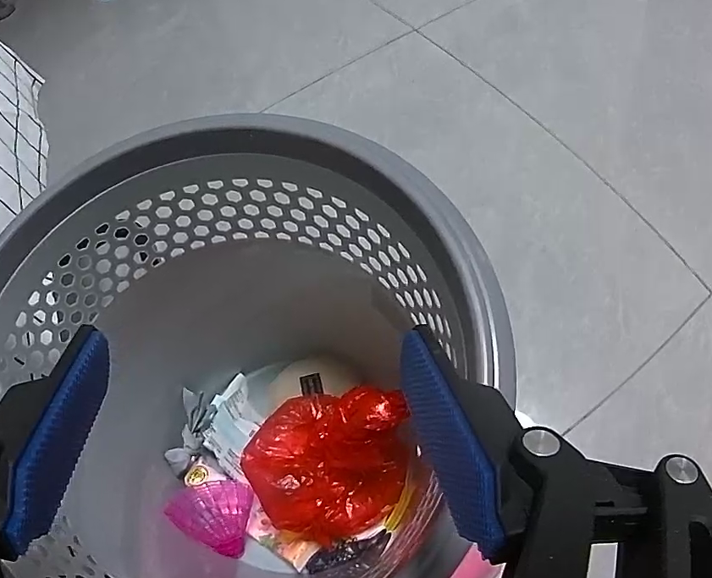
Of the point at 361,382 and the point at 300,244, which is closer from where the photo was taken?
the point at 300,244

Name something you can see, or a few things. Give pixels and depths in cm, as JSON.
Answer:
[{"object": "basket", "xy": [251, 146], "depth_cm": 24.9}, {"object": "red crumpled plastic bag", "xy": [323, 464], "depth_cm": 34.1}]

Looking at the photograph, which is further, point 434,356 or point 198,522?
point 198,522

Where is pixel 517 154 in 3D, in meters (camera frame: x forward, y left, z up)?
(0.781, -0.262, 0.203)

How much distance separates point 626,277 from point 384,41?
25.90 inches

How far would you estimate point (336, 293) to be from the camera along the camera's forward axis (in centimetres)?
33.5

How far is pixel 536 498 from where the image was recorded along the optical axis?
7.3 cm

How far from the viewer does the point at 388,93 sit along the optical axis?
89.4 centimetres

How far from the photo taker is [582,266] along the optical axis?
674 mm

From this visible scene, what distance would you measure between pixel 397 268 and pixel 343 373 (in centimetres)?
17.1

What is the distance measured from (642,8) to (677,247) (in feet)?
2.007

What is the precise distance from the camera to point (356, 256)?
0.947ft

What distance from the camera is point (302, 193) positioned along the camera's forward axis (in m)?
0.268

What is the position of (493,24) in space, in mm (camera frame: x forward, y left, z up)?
(941, -302, 519)

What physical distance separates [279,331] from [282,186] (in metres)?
0.159

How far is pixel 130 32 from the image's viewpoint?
1.207 meters

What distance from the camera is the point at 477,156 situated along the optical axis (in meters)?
0.794

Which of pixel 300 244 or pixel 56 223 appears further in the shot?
pixel 300 244
